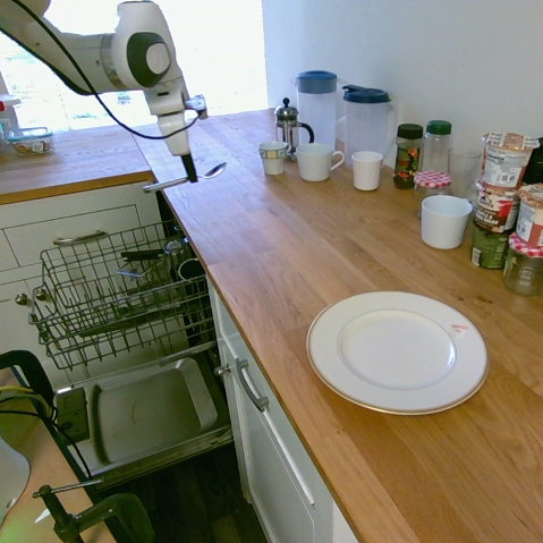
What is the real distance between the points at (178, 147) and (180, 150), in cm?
0.6
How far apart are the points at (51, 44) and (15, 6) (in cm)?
17.5
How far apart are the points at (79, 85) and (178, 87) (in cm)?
16.9
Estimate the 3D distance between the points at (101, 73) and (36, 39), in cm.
9.8
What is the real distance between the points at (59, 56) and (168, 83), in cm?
18.2
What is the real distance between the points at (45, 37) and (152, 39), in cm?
15.8
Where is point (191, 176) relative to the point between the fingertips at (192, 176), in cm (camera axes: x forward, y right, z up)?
-1.1, 0.1, -0.2
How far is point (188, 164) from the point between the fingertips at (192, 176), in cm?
3.8
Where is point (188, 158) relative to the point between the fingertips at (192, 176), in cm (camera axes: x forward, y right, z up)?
-4.5, 0.7, 3.0
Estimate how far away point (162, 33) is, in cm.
79.4
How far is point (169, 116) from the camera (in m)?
0.83
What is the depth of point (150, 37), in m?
0.74
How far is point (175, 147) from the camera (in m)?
0.85
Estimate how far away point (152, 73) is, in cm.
74.7
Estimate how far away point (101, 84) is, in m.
0.75
